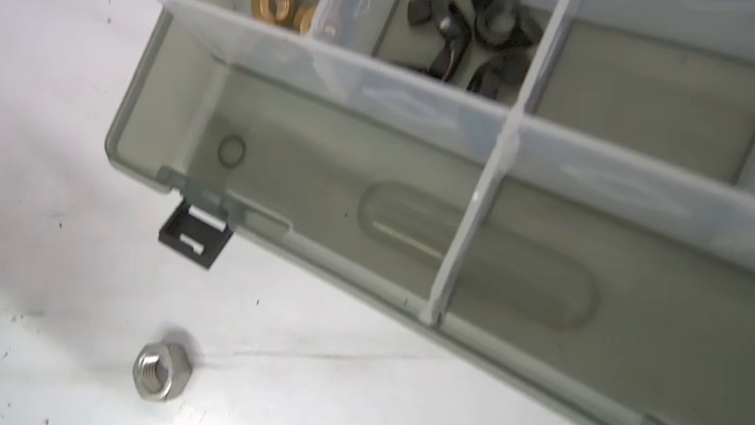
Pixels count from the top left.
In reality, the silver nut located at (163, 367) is 28 mm wide.
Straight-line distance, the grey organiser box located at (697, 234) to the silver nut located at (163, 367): 217 mm.
